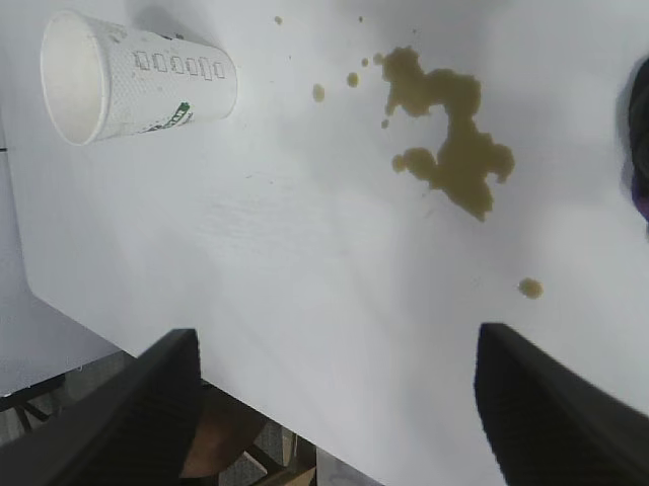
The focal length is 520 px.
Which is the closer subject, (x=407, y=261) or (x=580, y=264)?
(x=580, y=264)

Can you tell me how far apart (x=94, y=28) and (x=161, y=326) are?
0.312m

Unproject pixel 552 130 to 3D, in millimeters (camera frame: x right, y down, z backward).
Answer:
(110, -50, -257)

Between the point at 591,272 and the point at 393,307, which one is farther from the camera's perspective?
the point at 393,307

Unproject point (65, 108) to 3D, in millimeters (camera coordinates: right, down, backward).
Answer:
(-172, -81, -344)

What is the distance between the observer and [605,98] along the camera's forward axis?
0.239 meters

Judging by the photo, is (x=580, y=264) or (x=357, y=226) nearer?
(x=580, y=264)

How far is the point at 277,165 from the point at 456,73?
0.508 feet

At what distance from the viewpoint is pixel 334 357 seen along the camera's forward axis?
38.0 centimetres

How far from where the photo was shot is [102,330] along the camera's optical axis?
2.050ft

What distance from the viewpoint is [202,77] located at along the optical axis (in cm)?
37.6

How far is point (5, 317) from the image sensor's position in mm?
849

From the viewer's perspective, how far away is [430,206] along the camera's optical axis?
0.312 m

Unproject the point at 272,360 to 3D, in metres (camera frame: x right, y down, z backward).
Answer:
(-0.045, 0.105, -0.423)

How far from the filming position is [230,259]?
440mm

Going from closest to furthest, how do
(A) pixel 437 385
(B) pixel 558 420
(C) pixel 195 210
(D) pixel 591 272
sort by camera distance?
(B) pixel 558 420, (D) pixel 591 272, (A) pixel 437 385, (C) pixel 195 210

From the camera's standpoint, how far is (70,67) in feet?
1.126

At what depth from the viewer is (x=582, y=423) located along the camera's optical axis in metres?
0.077

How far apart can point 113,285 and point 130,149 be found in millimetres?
166

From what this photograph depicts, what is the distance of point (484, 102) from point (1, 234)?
80.7 centimetres

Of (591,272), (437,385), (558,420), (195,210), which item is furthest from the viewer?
(195,210)

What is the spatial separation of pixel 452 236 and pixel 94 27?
24.3cm

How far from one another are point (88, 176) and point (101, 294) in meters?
0.137
